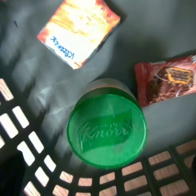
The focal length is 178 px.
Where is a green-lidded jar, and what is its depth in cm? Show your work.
Location: (107, 130)
Edges: (66, 132), (147, 130)
Apparent span = √((147 - 66)² + (132 - 130)²) = 81 px
Physical span ≈ 6.4 cm
Depth = focal length · physical span / apparent span = 178 · 6.4 / 81 = 14.1 cm
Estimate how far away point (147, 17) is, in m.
0.197
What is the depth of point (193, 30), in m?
0.199
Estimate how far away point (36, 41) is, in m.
0.205
